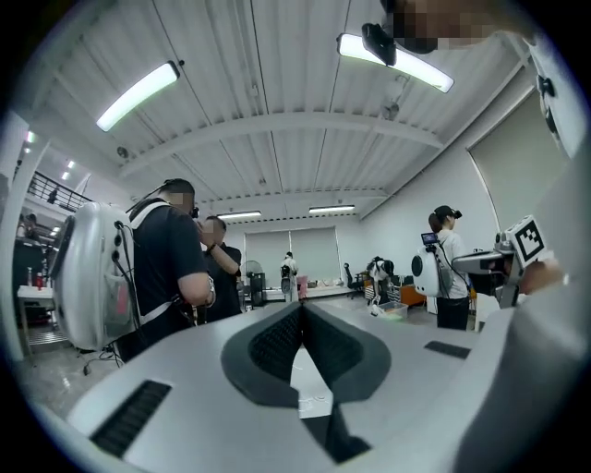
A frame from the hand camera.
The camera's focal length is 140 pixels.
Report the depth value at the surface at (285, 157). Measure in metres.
About 2.08 meters
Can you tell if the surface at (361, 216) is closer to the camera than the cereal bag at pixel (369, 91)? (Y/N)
This photo doesn't show any cereal bag.
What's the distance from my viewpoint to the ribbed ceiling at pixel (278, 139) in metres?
About 1.70 meters
